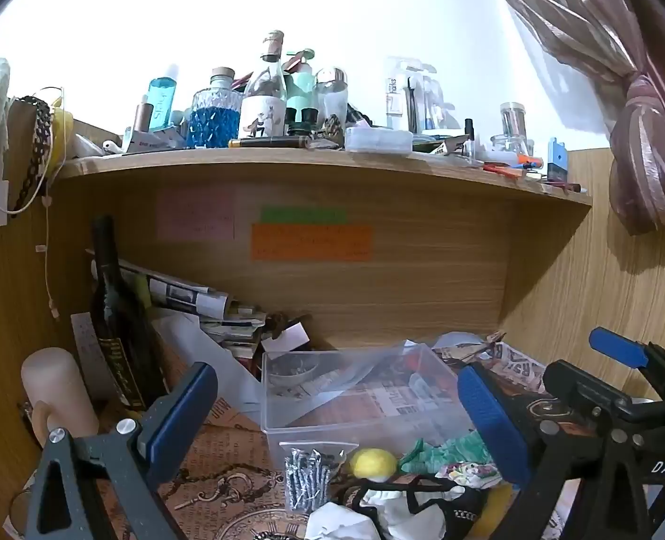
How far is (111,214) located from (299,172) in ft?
1.191

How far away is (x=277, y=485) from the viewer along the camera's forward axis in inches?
9.68

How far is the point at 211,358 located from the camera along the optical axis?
0.360 metres

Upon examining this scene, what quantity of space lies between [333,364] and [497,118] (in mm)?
612

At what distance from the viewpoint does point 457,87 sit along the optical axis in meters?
0.484

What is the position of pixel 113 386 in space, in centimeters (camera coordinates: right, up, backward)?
(-30.1, -15.4, -28.7)

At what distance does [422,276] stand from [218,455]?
458 millimetres

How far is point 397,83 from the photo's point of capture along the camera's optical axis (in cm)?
41.4

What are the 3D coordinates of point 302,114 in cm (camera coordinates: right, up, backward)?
(-4.0, 20.4, -34.2)

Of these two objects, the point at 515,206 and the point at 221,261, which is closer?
the point at 221,261

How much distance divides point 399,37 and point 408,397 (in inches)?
27.38

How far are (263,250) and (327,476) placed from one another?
14.42 inches

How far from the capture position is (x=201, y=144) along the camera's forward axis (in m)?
0.270

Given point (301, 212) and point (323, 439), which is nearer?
point (323, 439)

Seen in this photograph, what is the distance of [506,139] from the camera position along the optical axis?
0.394 m

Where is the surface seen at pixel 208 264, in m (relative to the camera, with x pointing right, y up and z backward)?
(-0.218, 0.011, -0.477)

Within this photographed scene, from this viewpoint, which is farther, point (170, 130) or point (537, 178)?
point (537, 178)

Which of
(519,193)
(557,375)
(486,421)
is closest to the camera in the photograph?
(486,421)

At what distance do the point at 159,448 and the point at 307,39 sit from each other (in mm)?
624

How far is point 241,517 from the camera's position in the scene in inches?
7.70

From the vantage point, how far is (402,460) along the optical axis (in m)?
0.261

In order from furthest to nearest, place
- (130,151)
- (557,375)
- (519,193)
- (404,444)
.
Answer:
(519,193), (404,444), (130,151), (557,375)

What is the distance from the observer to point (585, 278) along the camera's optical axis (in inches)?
13.46
